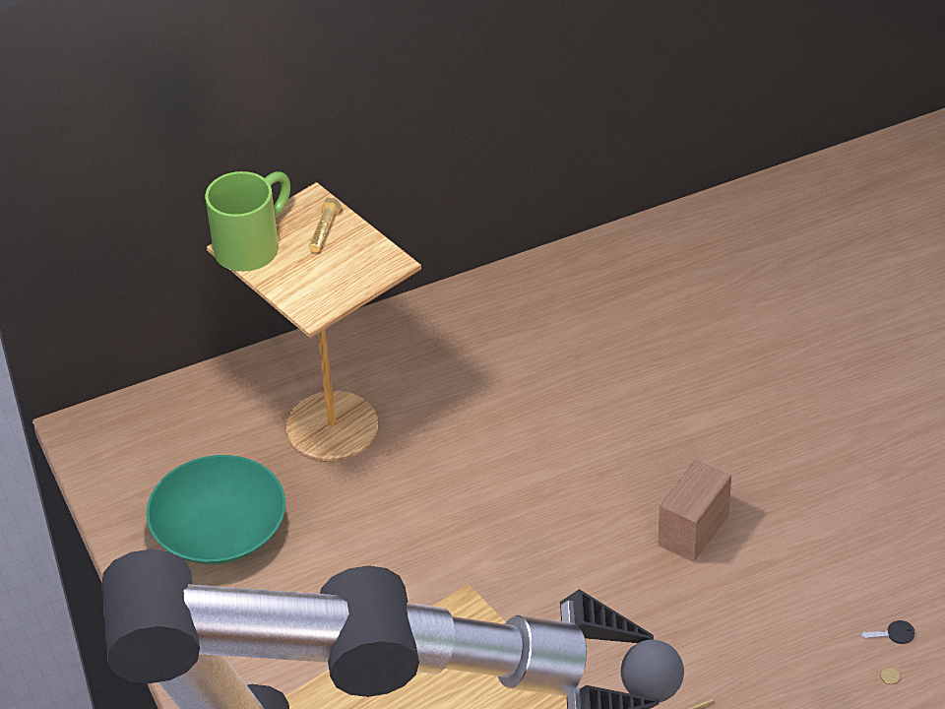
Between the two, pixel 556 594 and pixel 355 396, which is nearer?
pixel 556 594

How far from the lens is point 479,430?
266.7 centimetres

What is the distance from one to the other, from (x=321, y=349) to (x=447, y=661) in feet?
1.84

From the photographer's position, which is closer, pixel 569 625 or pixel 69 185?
pixel 569 625

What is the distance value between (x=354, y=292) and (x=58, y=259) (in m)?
0.34

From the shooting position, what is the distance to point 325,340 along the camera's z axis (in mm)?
2571

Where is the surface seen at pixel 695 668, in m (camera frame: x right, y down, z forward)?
(0.225, 0.317, 2.433)

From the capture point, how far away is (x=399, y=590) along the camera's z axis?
210.7 centimetres

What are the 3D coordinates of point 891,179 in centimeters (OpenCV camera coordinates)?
(51.0, -21.3, 293.0)

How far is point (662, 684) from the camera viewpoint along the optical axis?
2.21 m

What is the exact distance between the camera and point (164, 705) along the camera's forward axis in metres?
2.42

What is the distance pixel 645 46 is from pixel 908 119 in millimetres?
451

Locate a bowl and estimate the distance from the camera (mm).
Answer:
(216, 509), 2594 mm

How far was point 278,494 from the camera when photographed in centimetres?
256.9

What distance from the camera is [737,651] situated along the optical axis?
2.45 m

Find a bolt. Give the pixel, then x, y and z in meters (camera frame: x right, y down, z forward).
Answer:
(325,221), at (-0.153, -0.138, 2.498)

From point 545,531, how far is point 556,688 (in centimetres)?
41.3

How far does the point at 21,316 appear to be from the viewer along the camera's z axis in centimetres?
259.0

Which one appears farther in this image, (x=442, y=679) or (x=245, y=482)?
(x=245, y=482)
